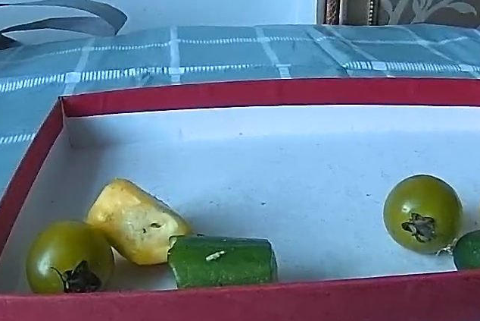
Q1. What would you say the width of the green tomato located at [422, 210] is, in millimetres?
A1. 33 mm or so.

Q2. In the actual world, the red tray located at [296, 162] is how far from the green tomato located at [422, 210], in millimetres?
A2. I get 101 mm.

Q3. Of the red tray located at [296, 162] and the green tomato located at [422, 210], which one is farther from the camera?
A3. My answer is the red tray.

